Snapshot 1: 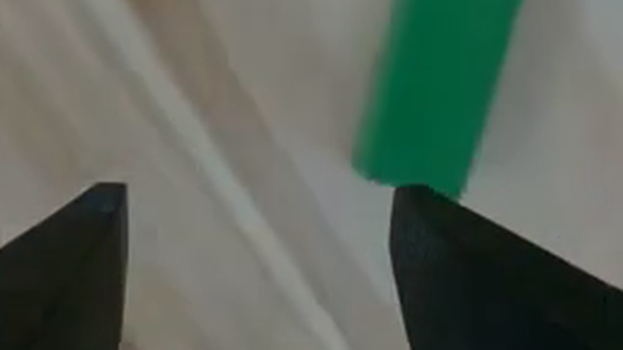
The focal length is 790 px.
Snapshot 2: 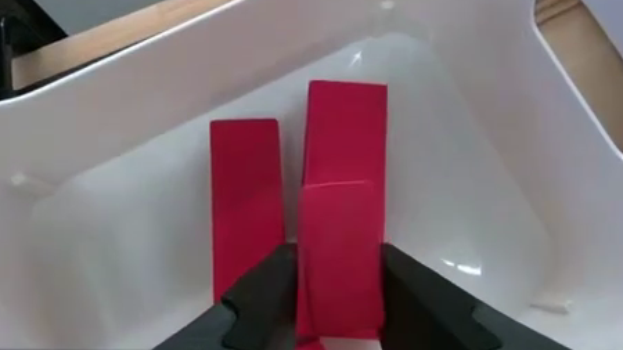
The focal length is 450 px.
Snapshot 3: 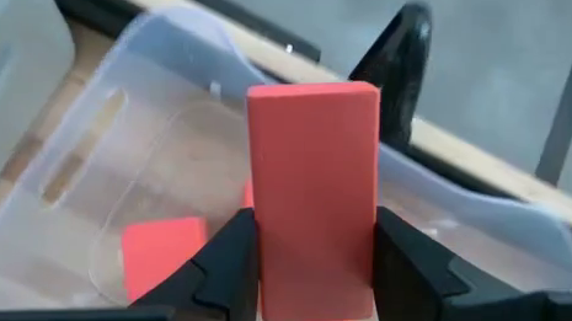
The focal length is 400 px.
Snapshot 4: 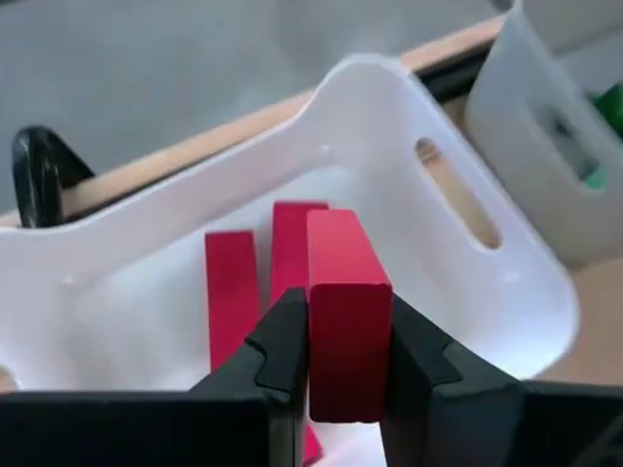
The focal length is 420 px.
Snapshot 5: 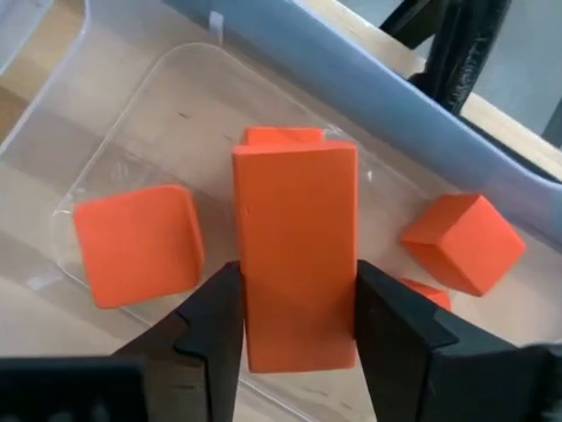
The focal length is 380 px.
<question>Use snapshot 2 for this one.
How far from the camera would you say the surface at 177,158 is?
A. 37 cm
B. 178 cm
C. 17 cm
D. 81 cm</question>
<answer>C</answer>
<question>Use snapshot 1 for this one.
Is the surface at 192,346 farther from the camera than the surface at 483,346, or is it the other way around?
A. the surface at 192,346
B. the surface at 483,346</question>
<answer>A</answer>
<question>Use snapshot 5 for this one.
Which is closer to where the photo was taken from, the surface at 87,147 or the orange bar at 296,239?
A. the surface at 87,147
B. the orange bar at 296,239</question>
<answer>B</answer>
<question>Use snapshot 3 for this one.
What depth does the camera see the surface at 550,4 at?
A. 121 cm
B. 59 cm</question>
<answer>A</answer>
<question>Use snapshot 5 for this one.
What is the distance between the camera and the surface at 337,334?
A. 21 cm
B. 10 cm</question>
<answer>B</answer>
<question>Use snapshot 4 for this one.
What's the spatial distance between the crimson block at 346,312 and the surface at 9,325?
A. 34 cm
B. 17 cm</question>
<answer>B</answer>
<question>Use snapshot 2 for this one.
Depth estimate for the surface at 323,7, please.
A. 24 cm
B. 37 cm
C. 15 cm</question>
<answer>C</answer>
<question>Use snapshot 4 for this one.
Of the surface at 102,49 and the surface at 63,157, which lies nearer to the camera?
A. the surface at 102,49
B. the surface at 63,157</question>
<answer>B</answer>
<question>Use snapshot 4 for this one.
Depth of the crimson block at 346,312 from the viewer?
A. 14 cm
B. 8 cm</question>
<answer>B</answer>
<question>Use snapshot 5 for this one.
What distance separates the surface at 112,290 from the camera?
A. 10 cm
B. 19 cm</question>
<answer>A</answer>
